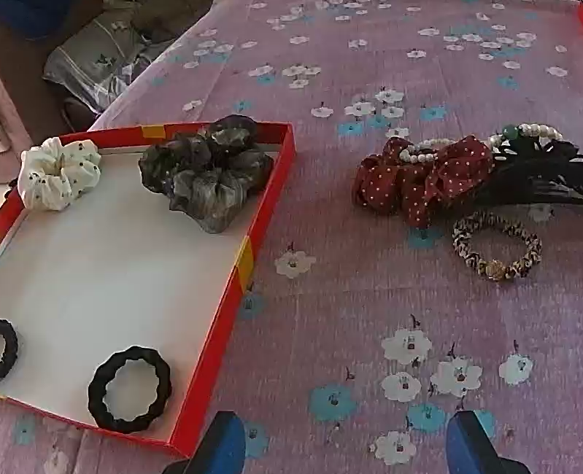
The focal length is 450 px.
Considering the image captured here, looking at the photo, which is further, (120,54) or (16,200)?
(120,54)

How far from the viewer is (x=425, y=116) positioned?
390 mm

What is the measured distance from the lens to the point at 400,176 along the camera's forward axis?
297 millimetres

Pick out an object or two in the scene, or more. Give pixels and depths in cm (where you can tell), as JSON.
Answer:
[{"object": "red dotted scrunchie", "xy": [417, 179], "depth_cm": 29.5}, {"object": "red tray", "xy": [234, 270], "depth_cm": 26.7}, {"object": "pearl bracelet", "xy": [530, 130]}, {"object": "white scrunchie", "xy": [59, 173], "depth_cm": 38.5}, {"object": "leopard hair tie", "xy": [497, 254]}, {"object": "grey scrunchie", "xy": [205, 173], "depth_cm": 31.9}]

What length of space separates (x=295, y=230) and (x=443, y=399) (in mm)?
158

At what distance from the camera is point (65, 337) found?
0.287 metres

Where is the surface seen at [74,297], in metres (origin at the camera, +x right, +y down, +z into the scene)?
(-0.164, 0.040, 0.309)

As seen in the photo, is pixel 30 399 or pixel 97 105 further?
pixel 97 105

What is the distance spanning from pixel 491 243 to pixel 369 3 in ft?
1.620

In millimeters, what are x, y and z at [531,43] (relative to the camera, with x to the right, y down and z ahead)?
(291, -259, 475)

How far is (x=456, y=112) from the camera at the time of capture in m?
0.389

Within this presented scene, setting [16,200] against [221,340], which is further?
[16,200]

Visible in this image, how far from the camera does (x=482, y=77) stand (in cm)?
42.6

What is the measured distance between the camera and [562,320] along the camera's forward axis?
234mm

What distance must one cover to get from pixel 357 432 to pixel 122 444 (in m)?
0.140

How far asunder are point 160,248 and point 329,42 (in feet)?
1.163

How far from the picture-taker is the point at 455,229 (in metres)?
0.286

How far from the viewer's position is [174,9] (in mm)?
1635
